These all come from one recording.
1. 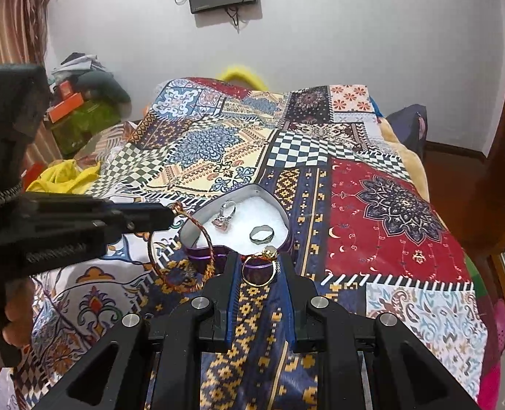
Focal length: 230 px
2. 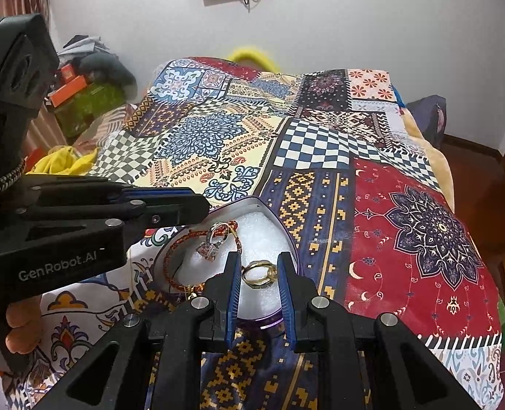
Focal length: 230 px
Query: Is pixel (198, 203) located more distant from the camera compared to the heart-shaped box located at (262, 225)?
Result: No.
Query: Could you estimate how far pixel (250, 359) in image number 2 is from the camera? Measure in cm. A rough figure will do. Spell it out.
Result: Eleven centimetres.
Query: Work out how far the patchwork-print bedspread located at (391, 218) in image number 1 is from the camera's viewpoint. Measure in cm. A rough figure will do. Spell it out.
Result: Twenty centimetres.
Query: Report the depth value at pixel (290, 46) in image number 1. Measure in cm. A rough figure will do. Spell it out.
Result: One hundred eight centimetres.
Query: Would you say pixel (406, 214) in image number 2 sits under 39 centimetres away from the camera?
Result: Yes.
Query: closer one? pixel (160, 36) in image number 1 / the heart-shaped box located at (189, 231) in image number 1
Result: The heart-shaped box located at (189, 231) in image number 1.
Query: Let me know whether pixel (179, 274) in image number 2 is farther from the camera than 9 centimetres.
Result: Yes.
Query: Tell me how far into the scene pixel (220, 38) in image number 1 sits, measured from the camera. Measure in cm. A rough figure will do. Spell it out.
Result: One hundred ten centimetres.
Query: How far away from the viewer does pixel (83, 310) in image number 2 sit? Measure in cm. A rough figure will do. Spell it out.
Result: Fourteen centimetres.
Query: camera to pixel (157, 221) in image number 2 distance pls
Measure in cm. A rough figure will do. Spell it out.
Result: Eleven centimetres.
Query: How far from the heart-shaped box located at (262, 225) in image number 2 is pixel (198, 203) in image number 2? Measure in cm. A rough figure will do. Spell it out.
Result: Five centimetres.
